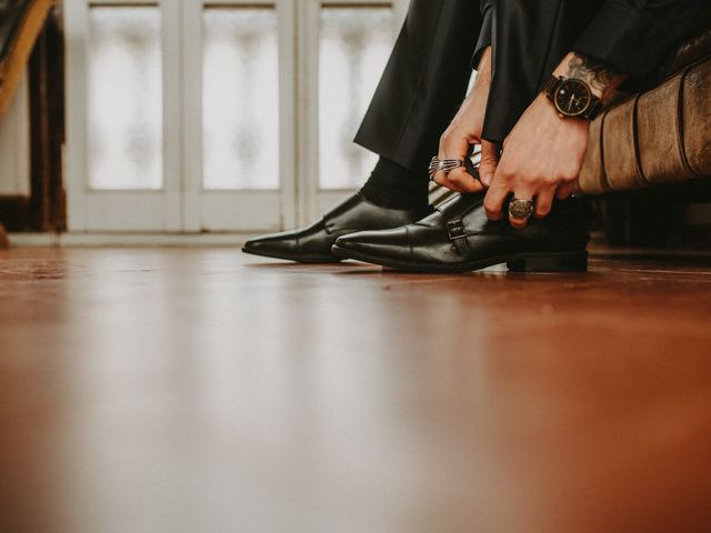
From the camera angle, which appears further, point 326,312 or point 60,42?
point 60,42

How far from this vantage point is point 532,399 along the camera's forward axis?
0.73ft

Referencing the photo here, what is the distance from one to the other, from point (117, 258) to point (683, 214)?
1.98 m

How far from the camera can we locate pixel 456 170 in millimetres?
847

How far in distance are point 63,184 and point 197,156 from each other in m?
0.63

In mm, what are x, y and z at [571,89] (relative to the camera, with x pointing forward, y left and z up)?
(723, -247, 203)

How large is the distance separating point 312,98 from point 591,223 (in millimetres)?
1351

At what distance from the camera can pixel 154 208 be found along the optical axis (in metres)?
2.96

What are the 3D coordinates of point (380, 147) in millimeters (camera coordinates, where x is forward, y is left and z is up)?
(1017, -40, 192)

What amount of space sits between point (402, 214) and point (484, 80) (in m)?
0.26

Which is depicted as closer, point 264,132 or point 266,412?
point 266,412

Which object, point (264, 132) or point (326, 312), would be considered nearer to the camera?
point (326, 312)

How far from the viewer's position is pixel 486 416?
0.66 ft

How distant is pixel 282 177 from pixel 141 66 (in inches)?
32.6

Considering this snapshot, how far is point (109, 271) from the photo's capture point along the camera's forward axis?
0.99 m

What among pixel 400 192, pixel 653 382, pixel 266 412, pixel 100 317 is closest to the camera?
pixel 266 412

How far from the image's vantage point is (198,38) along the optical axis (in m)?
2.88

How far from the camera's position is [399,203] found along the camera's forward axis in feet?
3.47

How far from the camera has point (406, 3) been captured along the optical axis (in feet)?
9.36

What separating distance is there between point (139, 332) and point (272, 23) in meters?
2.80

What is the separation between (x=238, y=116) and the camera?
2959 mm

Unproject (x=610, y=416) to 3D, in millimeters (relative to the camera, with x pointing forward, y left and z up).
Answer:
(202, -81, -48)

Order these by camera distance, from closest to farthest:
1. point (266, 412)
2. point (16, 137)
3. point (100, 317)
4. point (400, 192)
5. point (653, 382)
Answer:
point (266, 412) → point (653, 382) → point (100, 317) → point (400, 192) → point (16, 137)
